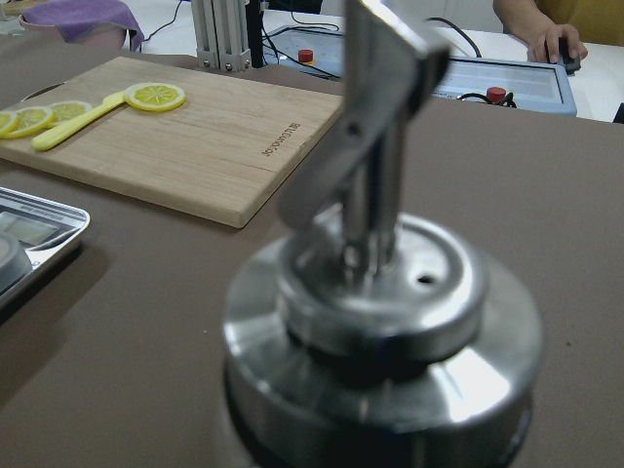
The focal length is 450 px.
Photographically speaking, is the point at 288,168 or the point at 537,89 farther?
the point at 537,89

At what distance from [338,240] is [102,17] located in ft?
3.036

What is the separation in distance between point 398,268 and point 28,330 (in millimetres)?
257

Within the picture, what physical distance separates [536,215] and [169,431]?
1.039 feet

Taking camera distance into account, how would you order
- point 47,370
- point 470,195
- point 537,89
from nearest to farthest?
point 47,370 → point 470,195 → point 537,89

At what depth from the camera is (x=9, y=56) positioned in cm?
65.7

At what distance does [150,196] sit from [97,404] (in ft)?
0.601

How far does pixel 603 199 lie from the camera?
0.391 m

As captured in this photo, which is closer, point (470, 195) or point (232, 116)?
point (470, 195)

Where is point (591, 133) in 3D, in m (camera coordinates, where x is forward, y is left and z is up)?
(0.485, -0.300, 0.107)

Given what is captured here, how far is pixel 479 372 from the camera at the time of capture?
122 millimetres

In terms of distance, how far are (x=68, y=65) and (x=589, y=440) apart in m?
0.711

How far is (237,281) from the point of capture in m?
0.154

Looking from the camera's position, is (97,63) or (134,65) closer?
(134,65)

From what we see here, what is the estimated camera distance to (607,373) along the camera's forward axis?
25.9cm

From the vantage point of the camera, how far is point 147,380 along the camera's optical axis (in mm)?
254

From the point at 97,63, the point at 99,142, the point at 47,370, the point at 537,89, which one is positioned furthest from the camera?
the point at 537,89

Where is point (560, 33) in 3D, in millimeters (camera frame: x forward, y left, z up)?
(899, -494, 398)

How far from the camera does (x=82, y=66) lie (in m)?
0.624

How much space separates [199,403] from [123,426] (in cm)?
3.9

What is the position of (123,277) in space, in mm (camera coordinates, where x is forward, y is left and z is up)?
(316, 133, -31)

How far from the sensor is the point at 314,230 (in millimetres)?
147

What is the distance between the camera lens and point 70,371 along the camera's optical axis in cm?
25.9
